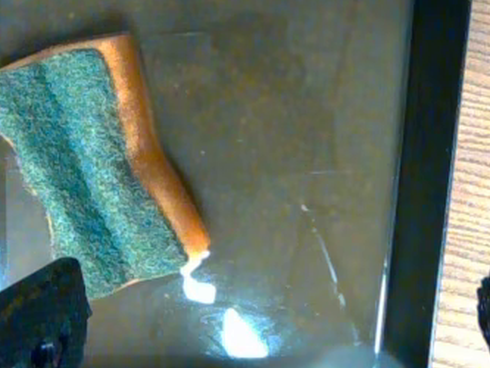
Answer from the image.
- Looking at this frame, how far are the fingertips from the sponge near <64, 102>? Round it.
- 4 in
